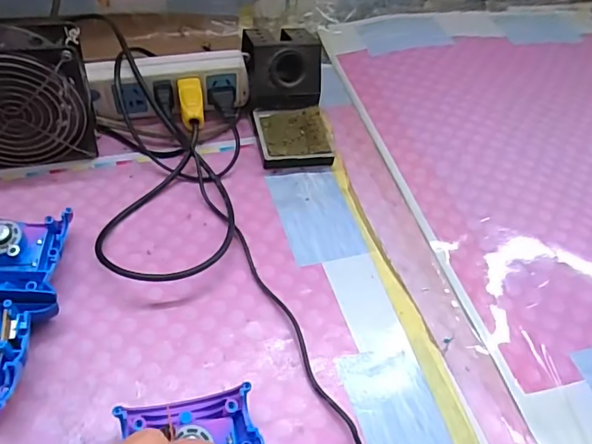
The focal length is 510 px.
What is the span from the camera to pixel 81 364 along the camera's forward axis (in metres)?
0.341

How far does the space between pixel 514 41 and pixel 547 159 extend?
223 millimetres

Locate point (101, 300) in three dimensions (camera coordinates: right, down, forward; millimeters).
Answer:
(-147, 59, 377)

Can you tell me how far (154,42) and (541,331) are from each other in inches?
20.17

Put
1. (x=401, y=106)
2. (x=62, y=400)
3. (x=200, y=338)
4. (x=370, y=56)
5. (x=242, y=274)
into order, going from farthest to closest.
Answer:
(x=370, y=56), (x=401, y=106), (x=242, y=274), (x=200, y=338), (x=62, y=400)

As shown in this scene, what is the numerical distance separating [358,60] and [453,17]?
162mm

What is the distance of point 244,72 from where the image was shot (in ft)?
1.656

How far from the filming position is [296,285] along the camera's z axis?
0.405m

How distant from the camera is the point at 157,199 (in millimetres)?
448

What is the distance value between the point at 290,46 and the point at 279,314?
0.261 metres

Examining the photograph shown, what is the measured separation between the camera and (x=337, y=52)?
0.626 meters

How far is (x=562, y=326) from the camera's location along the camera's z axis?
0.405 meters

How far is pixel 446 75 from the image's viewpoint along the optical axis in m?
0.596

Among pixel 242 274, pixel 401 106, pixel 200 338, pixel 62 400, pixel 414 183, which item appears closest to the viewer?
pixel 62 400

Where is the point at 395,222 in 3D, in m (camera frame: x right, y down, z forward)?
(0.089, 0.000, 0.467)

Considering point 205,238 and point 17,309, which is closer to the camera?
point 17,309

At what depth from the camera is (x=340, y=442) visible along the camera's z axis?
33.1 centimetres

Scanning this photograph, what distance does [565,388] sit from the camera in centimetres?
37.6

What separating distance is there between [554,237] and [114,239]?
0.369 meters

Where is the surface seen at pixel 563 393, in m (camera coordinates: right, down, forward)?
(0.187, 0.120, 0.374)

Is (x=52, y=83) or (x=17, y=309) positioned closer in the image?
(x=17, y=309)

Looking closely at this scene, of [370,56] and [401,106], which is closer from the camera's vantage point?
[401,106]

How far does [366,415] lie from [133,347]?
0.167m
